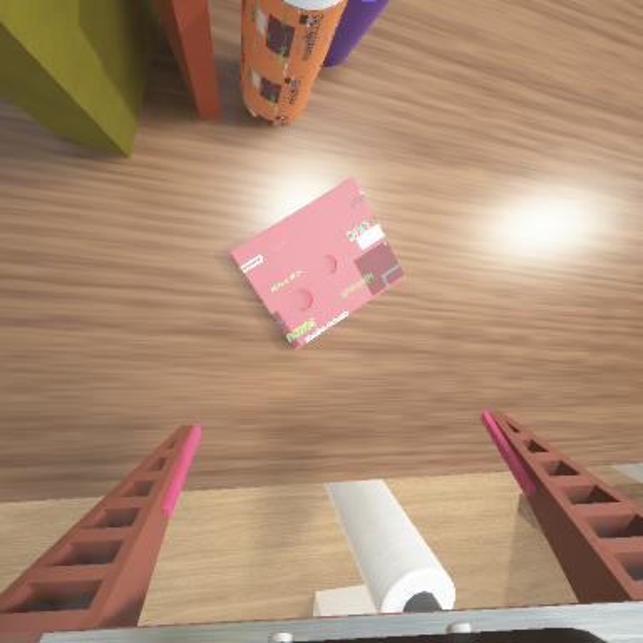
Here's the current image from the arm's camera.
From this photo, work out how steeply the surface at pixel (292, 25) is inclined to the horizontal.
90°

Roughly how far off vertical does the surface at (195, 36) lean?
0°

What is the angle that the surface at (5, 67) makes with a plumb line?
0°

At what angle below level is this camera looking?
74°

